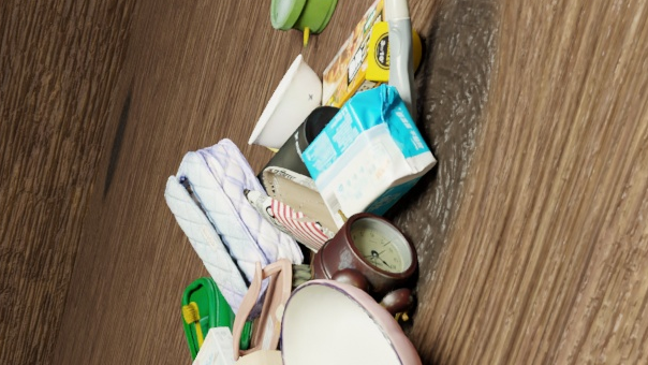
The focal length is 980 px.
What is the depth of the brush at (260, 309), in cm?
107.2
